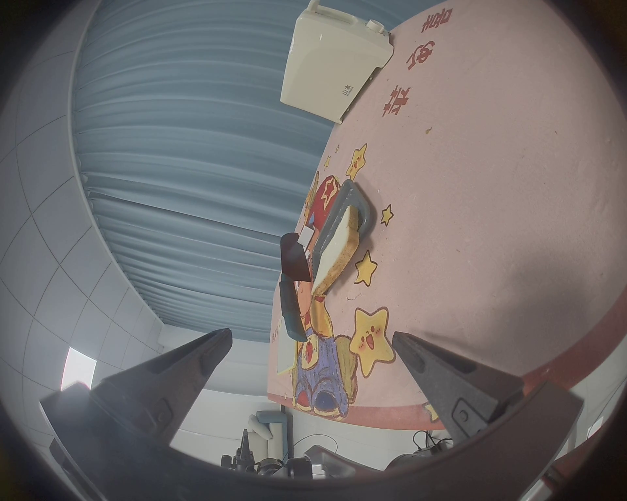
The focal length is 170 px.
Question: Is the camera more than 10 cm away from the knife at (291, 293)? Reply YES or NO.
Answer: YES

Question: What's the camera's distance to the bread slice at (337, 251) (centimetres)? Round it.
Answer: roughly 18 cm

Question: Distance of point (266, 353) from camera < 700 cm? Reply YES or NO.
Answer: YES

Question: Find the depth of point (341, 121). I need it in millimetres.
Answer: roughly 345 mm

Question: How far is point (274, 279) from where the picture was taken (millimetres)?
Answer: roughly 1705 mm

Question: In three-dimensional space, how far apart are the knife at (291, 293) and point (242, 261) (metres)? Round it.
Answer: roughly 1.36 m

